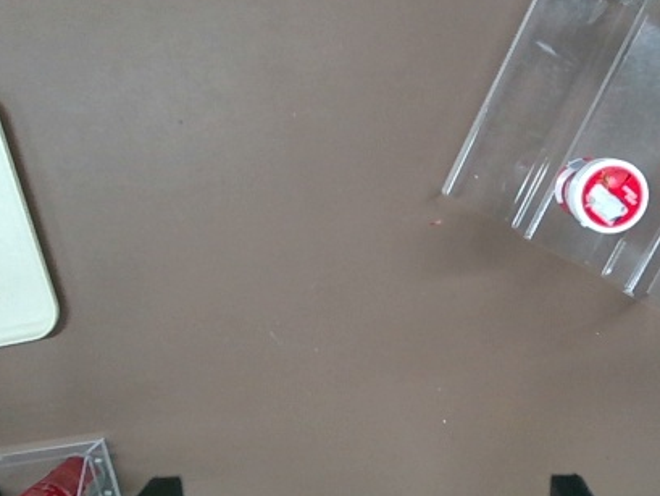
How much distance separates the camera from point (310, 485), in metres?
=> 0.709 metres.
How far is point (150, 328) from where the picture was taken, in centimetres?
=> 68.9 centimetres.
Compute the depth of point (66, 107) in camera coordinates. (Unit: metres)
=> 0.651 metres.
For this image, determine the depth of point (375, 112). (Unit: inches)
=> 24.2 inches.
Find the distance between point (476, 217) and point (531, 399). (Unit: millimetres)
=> 206 millimetres.
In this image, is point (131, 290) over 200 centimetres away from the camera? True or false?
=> False.
